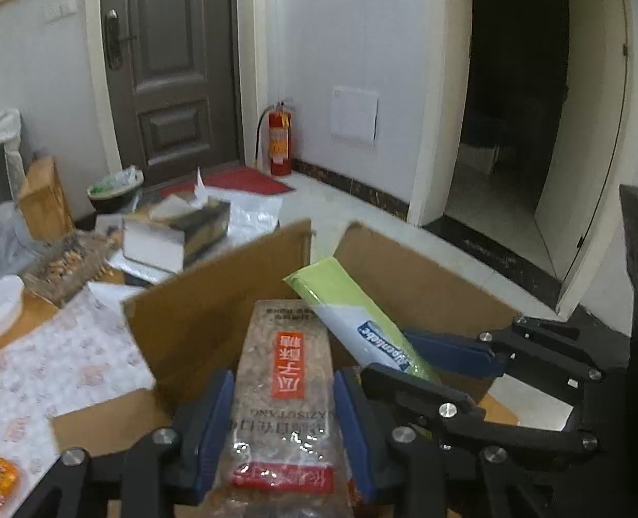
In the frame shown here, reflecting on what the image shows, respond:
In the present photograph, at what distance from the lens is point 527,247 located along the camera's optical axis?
156.3 centimetres

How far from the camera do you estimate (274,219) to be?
0.543m

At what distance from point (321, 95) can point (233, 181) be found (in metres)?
0.816

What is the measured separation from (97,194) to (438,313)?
4.702 feet

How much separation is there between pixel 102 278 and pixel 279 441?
1.534 feet

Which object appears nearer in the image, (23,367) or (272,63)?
(23,367)

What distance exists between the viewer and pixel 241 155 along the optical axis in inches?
88.36

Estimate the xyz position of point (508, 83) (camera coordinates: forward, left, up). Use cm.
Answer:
(209.0, -168.3, 156.2)

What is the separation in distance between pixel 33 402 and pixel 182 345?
28.3cm

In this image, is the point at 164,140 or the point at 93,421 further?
the point at 164,140

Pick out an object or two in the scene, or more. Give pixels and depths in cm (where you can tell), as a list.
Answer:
- cluttered worktop [42, 358]: 28.3 cm
- clear sesame brittle pack [285, 409]
- open cardboard box [202, 316]: 17.7 cm
- green Alpenliebe packet [352, 316]: 15.7 cm

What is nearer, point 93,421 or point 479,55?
point 93,421

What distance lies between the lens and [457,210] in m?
1.822

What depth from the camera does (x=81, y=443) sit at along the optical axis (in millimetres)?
115

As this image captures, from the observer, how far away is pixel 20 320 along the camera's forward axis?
327 mm

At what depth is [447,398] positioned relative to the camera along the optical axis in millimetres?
112

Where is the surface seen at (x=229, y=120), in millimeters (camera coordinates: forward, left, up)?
(2043, 610, 1008)

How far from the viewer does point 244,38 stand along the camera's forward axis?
1686 mm
